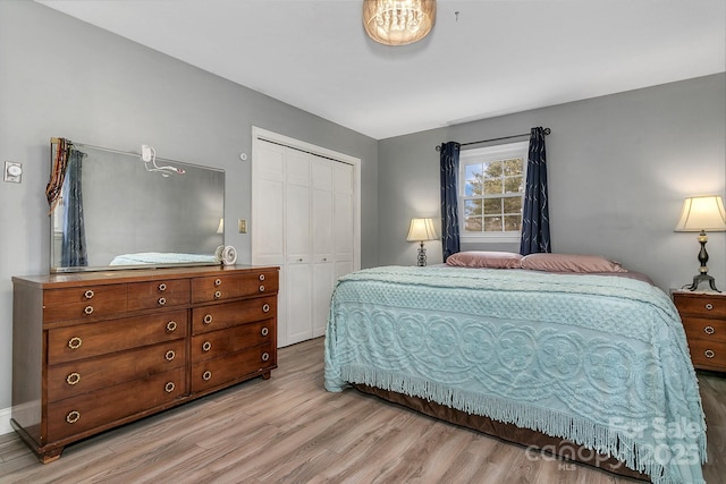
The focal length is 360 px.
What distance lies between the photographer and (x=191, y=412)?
227 centimetres

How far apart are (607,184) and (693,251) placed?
2.92ft

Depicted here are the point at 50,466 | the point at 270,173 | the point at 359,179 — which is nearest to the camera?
the point at 50,466

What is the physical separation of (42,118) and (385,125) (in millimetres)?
3227

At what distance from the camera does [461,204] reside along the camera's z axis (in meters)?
4.41

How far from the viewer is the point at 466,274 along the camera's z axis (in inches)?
97.3

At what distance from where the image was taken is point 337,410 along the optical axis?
7.52 ft

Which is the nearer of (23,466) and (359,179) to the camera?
(23,466)

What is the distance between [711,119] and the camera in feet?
10.1

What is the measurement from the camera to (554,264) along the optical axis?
318 centimetres

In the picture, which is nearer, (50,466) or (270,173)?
(50,466)

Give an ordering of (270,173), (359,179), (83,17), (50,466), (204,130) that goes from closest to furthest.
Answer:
(50,466)
(83,17)
(204,130)
(270,173)
(359,179)

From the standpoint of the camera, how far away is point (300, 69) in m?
2.99

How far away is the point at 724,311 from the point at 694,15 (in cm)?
208

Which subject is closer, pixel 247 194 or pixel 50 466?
pixel 50 466

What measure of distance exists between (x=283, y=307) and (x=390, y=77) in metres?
2.45

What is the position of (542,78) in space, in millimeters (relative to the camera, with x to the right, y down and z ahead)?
(1580, -1435, 3170)

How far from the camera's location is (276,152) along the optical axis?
3.67 m

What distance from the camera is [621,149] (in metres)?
3.43

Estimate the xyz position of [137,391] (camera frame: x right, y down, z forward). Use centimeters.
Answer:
(-127, 84, 203)

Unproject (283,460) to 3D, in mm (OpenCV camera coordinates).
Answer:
(-391, 1069, 1762)

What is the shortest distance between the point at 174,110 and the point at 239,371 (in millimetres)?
2043

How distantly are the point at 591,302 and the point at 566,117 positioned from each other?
271 cm
